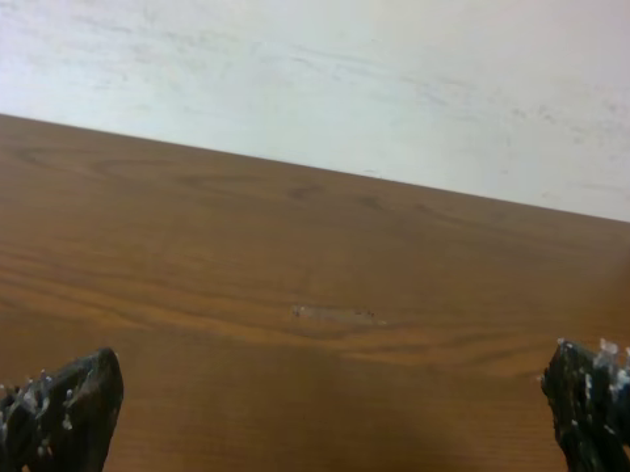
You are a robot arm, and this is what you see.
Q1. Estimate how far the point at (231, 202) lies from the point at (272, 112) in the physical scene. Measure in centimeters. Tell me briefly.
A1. About 16.5 cm apart.

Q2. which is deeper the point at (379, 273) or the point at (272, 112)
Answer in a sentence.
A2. The point at (272, 112) is farther.

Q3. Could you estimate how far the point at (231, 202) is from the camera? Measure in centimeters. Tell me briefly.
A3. Roughly 49.1 cm from the viewpoint.

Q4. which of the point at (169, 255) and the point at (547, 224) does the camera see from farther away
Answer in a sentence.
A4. The point at (547, 224) is the more distant one.

